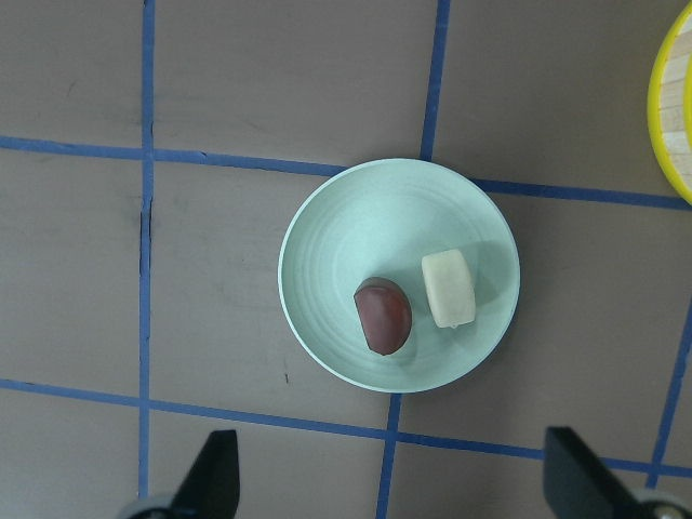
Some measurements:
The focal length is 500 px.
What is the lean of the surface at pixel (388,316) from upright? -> 80°
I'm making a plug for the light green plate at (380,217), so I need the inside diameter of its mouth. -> 19.0 cm
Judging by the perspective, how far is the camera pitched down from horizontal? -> 78°
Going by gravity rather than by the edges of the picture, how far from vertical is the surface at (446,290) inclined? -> 80°
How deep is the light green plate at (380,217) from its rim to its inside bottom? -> 2.4 cm
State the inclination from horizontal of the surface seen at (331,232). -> 7°
